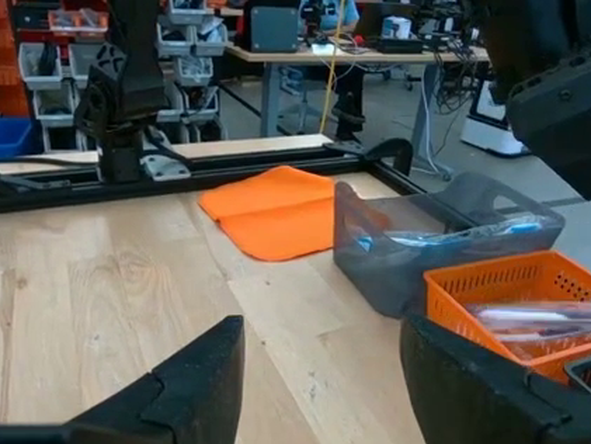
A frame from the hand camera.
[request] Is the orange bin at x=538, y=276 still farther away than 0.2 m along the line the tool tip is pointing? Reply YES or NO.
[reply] YES
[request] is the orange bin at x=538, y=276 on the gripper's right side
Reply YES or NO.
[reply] YES
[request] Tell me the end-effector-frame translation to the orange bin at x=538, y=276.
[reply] 0.235 m right, 0.113 m down and 0.297 m forward
